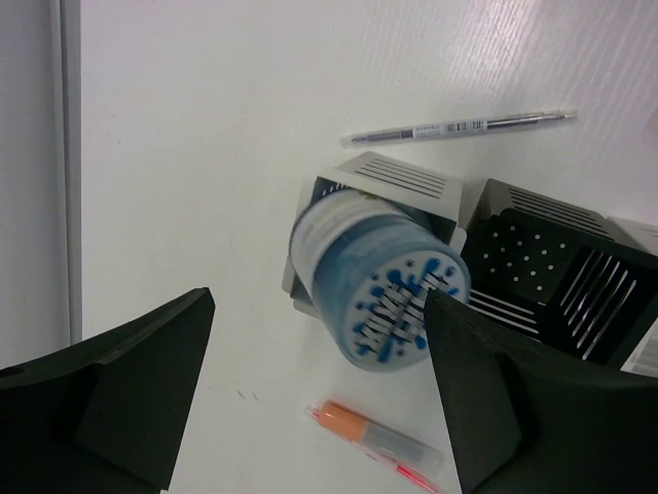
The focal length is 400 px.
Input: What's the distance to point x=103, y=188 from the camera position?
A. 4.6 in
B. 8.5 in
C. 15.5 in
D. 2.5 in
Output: C
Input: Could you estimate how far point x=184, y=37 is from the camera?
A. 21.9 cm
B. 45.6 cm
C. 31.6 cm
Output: C
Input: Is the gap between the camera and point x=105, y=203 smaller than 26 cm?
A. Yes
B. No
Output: B
